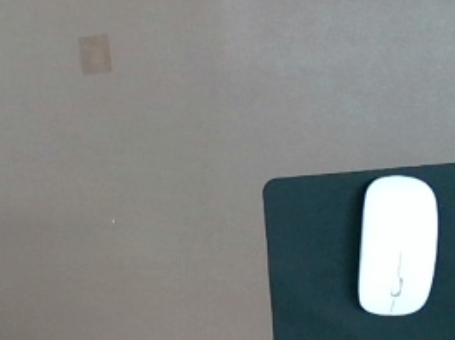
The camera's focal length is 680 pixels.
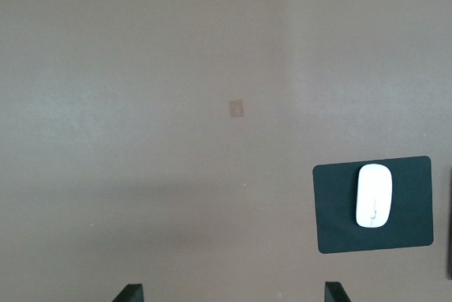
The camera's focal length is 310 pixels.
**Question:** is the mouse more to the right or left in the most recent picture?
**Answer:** Right

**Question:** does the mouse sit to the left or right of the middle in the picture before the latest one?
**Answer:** Right

